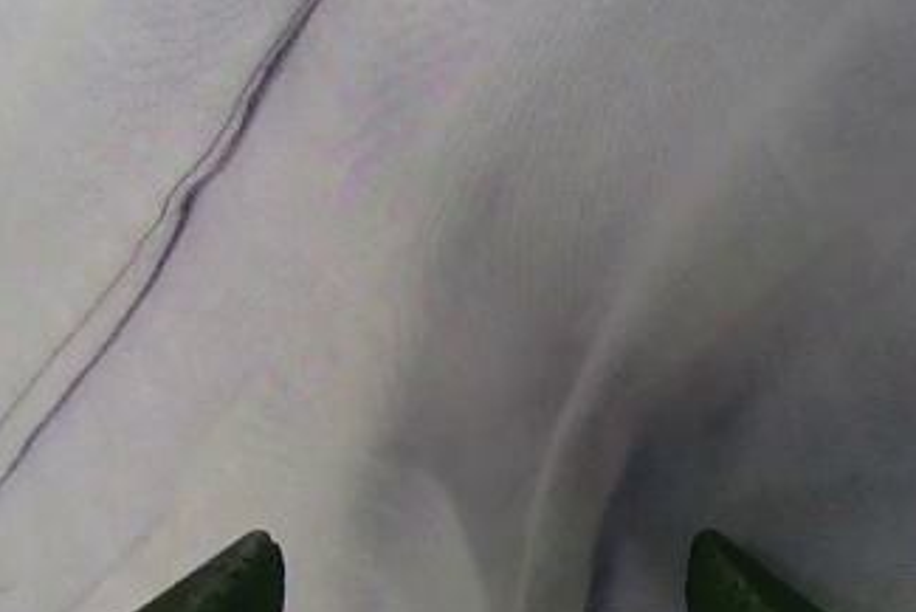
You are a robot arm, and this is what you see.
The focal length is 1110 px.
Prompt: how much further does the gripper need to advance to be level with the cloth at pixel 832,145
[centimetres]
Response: 2.5 cm

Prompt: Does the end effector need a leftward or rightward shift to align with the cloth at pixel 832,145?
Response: Right

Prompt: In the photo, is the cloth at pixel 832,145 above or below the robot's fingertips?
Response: Above

